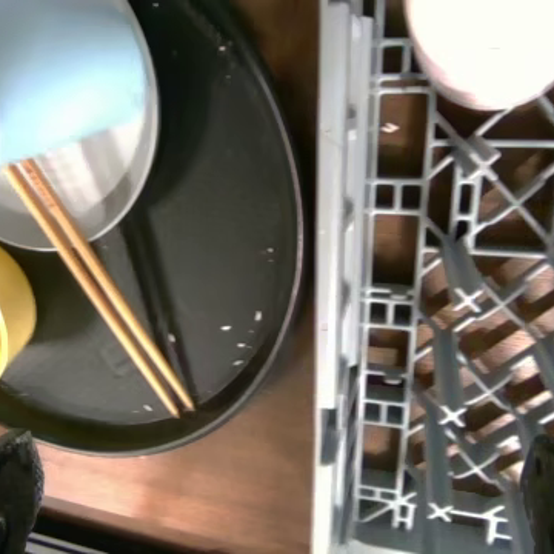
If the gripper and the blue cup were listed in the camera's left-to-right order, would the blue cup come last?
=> No
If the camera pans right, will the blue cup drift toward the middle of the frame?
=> No
